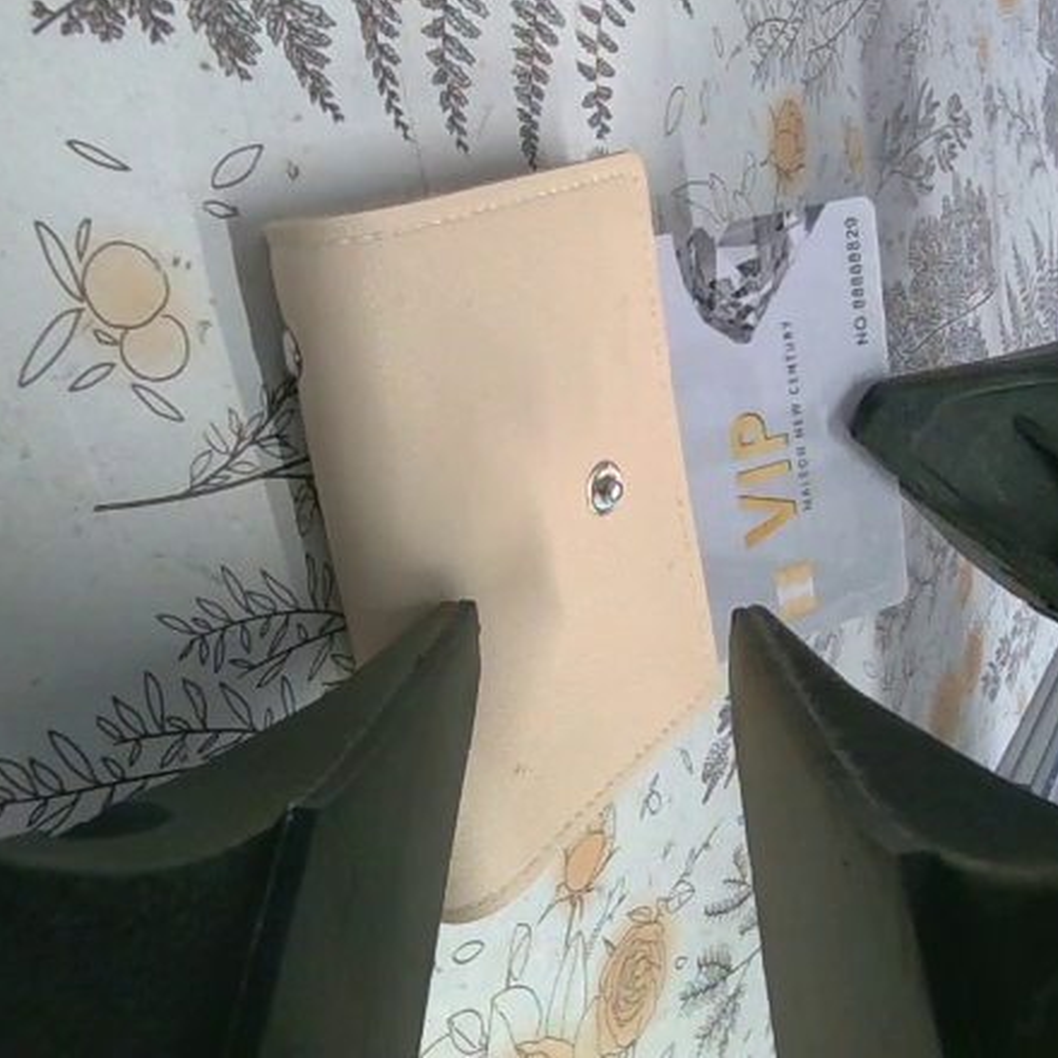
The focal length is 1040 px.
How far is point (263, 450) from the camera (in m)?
0.132
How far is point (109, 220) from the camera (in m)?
0.114
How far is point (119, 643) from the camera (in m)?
0.117
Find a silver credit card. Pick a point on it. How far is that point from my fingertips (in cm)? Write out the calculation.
Where the fingertips would meet: at (603, 622), depth ~ 14.9 cm
Silver credit card: at (773, 282), depth ~ 19.8 cm
Ahead = object depth - fingertip depth = 19.8 - 14.9 = 4.9 cm
Right of the fingertips ~ 3.2 cm
Down from the fingertips ~ -5.9 cm
Straight-line distance = sqrt(ahead**2 + right**2 + down**2) = sqrt(4.9**2 + 3.2**2 + (-5.9)**2) = 8.3 cm
